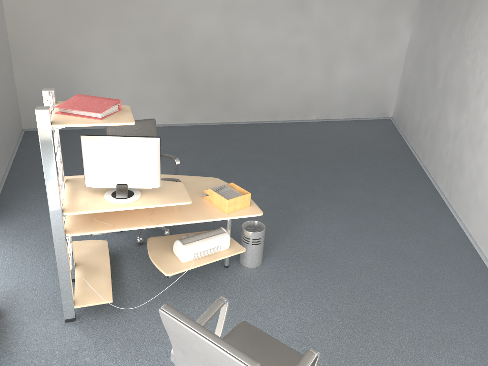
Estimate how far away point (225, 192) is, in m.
3.289
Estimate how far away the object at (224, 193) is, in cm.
328.6
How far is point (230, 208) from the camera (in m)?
3.280
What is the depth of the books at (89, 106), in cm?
272.0
